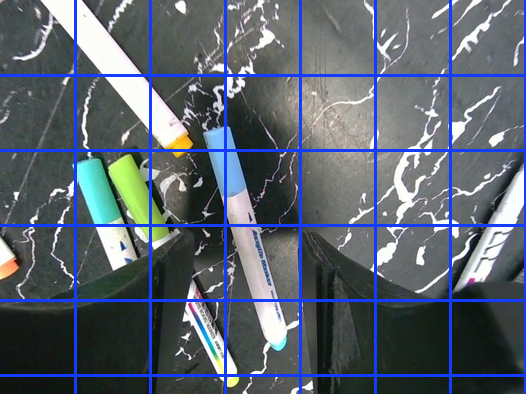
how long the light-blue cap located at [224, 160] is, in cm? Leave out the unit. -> 3.1
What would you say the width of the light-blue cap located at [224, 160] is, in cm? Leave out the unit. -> 1.2
